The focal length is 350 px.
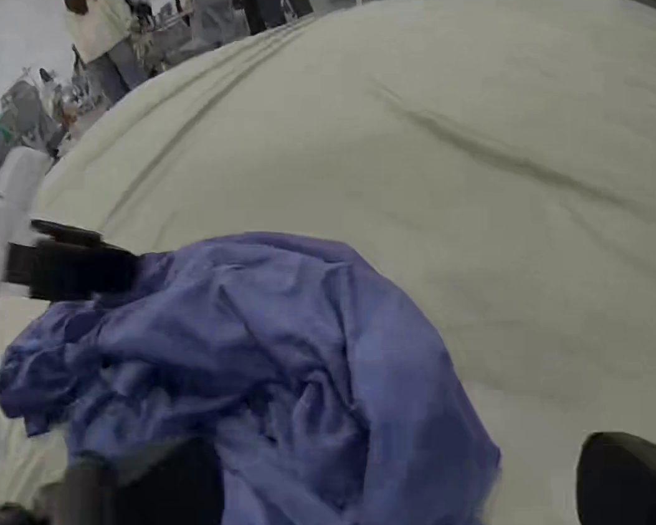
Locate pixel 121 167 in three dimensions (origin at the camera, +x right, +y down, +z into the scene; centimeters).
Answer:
(-36.9, -16.3, 55.3)

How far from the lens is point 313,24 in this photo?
0.857m

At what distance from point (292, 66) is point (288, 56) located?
97 mm

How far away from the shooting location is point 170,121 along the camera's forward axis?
615mm

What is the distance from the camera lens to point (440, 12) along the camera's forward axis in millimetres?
645

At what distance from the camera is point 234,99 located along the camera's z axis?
21.76 inches

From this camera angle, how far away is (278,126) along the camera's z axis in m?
0.418

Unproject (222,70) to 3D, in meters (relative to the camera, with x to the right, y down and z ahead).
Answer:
(-0.275, -0.459, 0.767)

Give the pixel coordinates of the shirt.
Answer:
(296, 373)

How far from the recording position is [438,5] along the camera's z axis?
0.707 m

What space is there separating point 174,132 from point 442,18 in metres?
0.561

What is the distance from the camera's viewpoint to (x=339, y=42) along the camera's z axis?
0.623 metres

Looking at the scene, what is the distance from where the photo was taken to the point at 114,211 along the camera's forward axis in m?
0.439

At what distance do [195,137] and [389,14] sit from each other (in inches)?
22.96

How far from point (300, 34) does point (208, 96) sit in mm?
337
